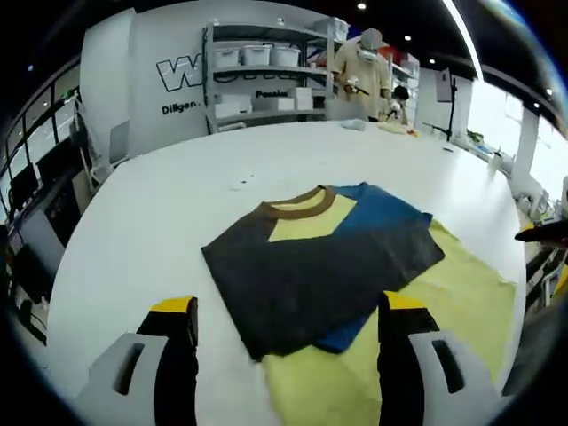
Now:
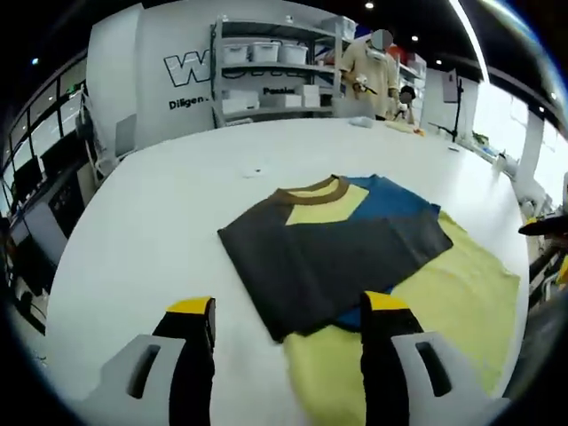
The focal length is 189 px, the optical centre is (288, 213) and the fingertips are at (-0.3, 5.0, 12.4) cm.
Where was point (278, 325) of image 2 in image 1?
[256, 345]
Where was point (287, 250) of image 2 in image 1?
[269, 268]
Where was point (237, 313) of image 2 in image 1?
[219, 332]
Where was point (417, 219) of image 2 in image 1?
[407, 230]
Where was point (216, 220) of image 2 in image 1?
[200, 236]
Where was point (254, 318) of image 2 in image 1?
[234, 337]
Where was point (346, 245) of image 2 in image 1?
[329, 262]
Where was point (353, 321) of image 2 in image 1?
[333, 341]
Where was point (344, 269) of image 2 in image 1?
[327, 287]
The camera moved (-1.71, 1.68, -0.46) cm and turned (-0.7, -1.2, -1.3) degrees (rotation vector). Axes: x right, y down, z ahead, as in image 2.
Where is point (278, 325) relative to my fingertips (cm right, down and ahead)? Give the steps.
Match in image 1: (256, 345)
Lens distortion: too large to triangulate
Estimated depth ~ 13.2 cm
Right of the camera ~ -0.8 cm
Down from the camera ~ 9.0 cm
From the fingertips = (right, down, depth) - fingertips = (-0.8, 9.0, 13.2) - (-0.3, 5.0, 12.4) = (-0.5, 4.0, 0.8) cm
Between the fingers? no
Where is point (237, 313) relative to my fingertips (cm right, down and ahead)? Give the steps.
Match in image 1: (219, 332)
Lens distortion: too large to triangulate
Estimated depth ~ 14.8 cm
Right of the camera ~ -4.6 cm
Down from the camera ~ 9.1 cm
From the fingertips = (right, down, depth) - fingertips = (-4.6, 9.1, 14.8) - (-0.3, 5.0, 12.4) = (-4.3, 4.1, 2.4) cm
Between the fingers? no
